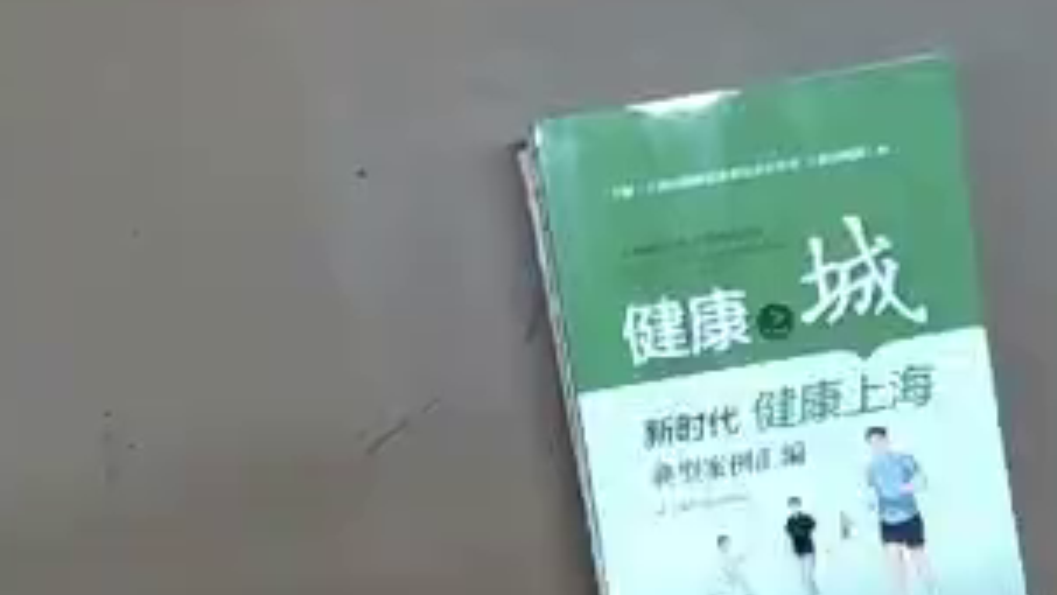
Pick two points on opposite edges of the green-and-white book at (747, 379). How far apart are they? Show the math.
Physical size: about 17.7 cm
Edge pixels: (565, 408), (987, 341)
Size in pixels = sqrt((987 - 565)^2 + (408 - 341)^2) = 427 px
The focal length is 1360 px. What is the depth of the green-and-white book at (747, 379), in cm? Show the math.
Depth = focal length * physical size / size in pixels = 1360 * 17.7 / 427 = 56.4 cm
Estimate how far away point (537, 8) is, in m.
0.59
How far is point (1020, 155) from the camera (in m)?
0.60
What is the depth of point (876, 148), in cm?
55.4
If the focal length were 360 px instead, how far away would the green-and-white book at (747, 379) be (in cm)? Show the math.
Depth = focal length * physical size / size in pixels = 360 * 17.7 / 427 = 14.9 cm
